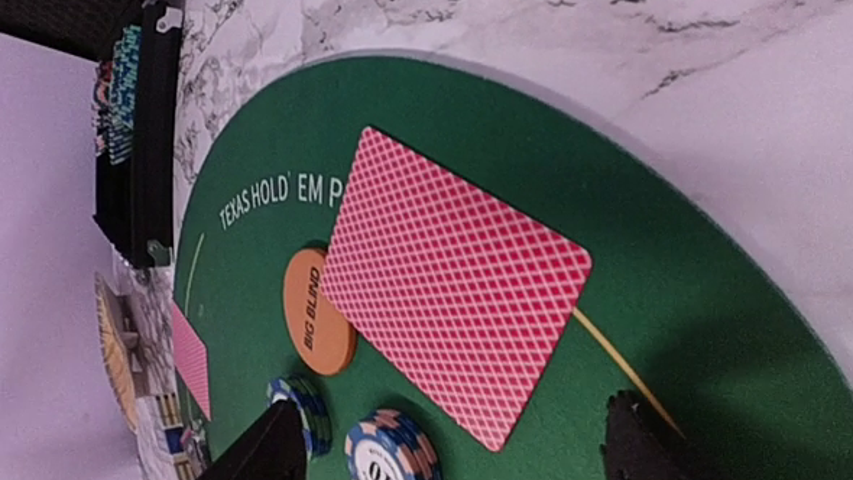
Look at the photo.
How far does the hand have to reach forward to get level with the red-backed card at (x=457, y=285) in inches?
1.7
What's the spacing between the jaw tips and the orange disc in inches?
3.7
